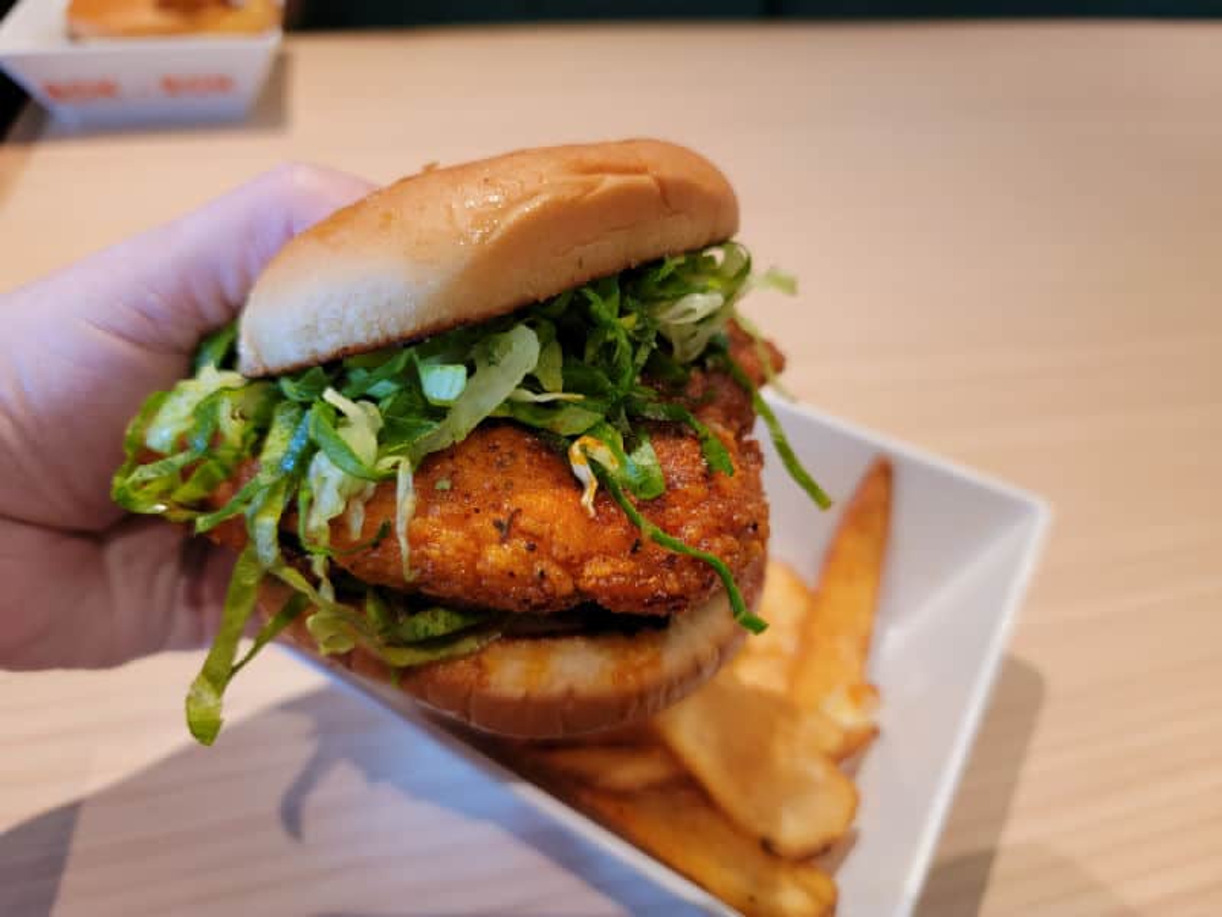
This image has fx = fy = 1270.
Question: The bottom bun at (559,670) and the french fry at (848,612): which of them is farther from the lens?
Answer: The french fry

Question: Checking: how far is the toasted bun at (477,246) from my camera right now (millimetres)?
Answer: 244 millimetres

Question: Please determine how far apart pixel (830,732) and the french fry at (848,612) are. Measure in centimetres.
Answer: 3.8 centimetres

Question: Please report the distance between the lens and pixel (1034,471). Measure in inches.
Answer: 16.5 inches

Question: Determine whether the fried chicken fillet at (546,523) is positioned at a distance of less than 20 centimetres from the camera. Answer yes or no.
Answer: No

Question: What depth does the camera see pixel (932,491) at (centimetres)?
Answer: 34.5 centimetres

